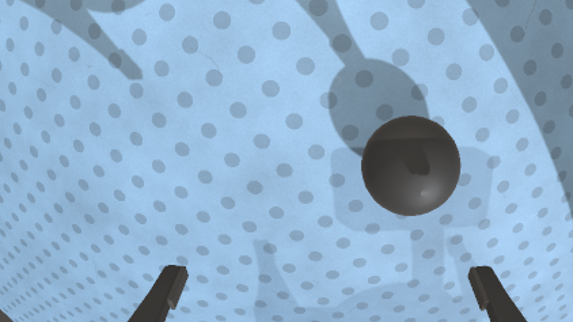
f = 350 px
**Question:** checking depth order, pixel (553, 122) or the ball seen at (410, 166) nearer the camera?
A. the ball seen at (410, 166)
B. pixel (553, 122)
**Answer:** A

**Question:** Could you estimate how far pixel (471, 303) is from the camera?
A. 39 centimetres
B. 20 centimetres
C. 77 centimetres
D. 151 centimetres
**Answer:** B

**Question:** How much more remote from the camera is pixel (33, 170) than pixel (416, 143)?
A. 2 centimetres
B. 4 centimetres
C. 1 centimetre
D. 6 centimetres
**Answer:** D

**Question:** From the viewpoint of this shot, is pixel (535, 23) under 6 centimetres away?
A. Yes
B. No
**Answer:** B

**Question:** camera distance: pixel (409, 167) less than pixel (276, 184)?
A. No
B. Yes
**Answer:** B

